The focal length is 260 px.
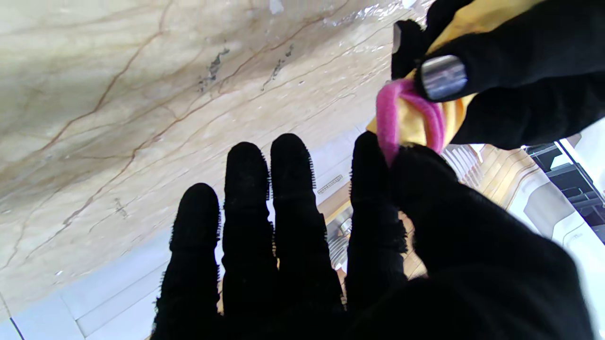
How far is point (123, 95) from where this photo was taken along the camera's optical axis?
0.121m

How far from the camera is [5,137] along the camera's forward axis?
0.101 meters

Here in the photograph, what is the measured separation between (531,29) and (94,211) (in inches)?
10.92

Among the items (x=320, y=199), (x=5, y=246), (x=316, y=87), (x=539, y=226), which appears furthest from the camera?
(x=539, y=226)

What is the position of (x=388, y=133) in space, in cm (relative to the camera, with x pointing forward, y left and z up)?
(9.6, -3.2, 1.3)

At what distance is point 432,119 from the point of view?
0.317 ft

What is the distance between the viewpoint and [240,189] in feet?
0.331

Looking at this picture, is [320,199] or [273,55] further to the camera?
[320,199]

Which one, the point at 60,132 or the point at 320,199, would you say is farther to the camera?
the point at 320,199

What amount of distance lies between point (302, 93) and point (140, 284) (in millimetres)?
367

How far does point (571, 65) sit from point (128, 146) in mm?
207

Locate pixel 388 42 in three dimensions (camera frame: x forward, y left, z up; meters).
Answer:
(0.275, -0.092, 0.136)

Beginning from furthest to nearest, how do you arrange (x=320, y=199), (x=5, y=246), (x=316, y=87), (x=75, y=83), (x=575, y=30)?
(x=320, y=199)
(x=316, y=87)
(x=5, y=246)
(x=75, y=83)
(x=575, y=30)

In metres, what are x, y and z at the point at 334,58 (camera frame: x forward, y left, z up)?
(0.229, -0.029, 0.098)

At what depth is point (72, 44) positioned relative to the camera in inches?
3.44

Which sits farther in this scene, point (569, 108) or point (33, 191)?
point (33, 191)

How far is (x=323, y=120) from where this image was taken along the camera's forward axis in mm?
399

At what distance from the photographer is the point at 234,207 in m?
0.100

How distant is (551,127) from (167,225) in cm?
41.9

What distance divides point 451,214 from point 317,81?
0.679 feet

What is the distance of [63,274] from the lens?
28.3 cm

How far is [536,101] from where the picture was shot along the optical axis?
115 millimetres

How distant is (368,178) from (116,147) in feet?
0.474
